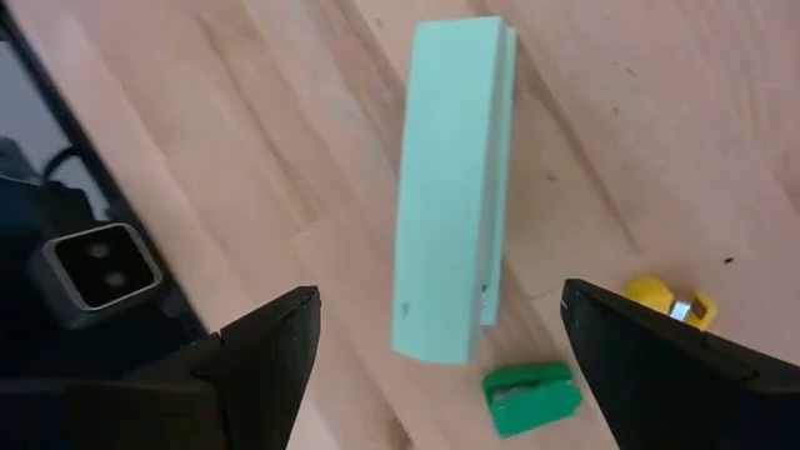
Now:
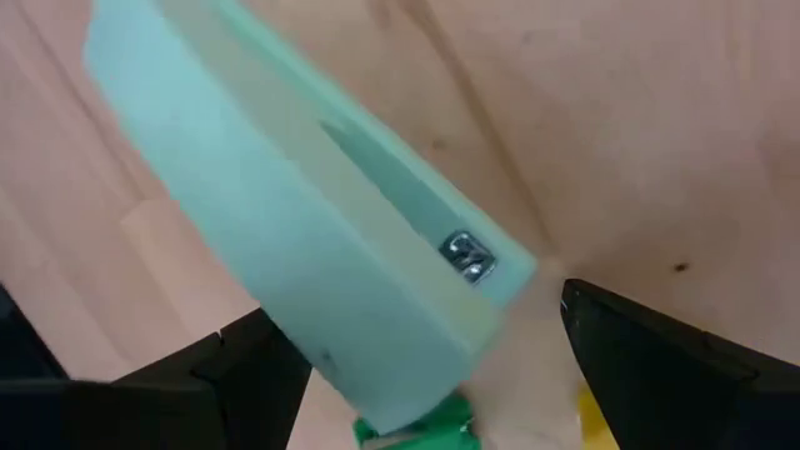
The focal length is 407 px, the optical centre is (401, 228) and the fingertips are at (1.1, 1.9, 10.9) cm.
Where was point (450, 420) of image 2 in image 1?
[557, 377]
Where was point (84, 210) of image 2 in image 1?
[261, 229]
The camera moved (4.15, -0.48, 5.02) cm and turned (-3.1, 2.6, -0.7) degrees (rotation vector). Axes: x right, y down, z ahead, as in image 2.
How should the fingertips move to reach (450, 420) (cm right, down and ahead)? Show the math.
Same point in image 1: (557, 377)
Lens distortion: small
With the camera's turn undone = (557, 377) rotated by (3.1, -2.6, 0.7) degrees = (532, 352)
Shift in x = 532 − 450 = 82 px
Pixels from centre = 532 − 401 = 131 px
Depth = (focal length × move right − pixels from centre × move ahead) ÷ shift = (407 × 4.15 − 131 × 5.02) ÷ 82 = (1689.05 − 657.62) ÷ 82 = 1031.43 ÷ 82 = 12.6 cm
Right of the camera = (x − centre x) × depth ÷ focal length = (450 − 401) × 12.6 ÷ 407 = 1.5 cm
Down from the camera = (y − centre y) × depth ÷ focal length = (420 − 228) × 12.6 ÷ 407 = 5.9 cm
From the fingertips = (right, down, depth) − fingertips = (1.5, 5.9, 12.6) − (1.1, 1.9, 10.9) = (0.4, 4.0, 1.7) cm
Between the fingers? no
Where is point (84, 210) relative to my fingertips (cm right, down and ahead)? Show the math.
Same point in image 1: (261, 229)
Lens distortion: small
With the camera's turn undone = (261, 229) rotated by (3.1, -2.6, 0.7) degrees = (240, 205)
Shift in x = 240 − 84 = 156 px
Pixels from centre = 240 − 401 = -161 px
Depth = (focal length × move right − pixels from centre × move ahead) ÷ shift = (407 × 4.15 − (-161) × 5.02) ÷ 156 = (1689.05 − (-808.22)) ÷ 156 = 2497.27 ÷ 156 = 16.0 cm
Right of the camera = (x − centre x) × depth ÷ focal length = (84 − 401) × 16.0 ÷ 407 = -12.5 cm
Down from the camera = (y − centre y) × depth ÷ focal length = (210 − 228) × 16.0 ÷ 407 = -0.7 cm
From the fingertips = (right, down, depth) − fingertips = (-12.5, -0.7, 16.0) − (1.1, 1.9, 10.9) = (-13.6, -2.6, 5.1) cm
Between the fingers? no
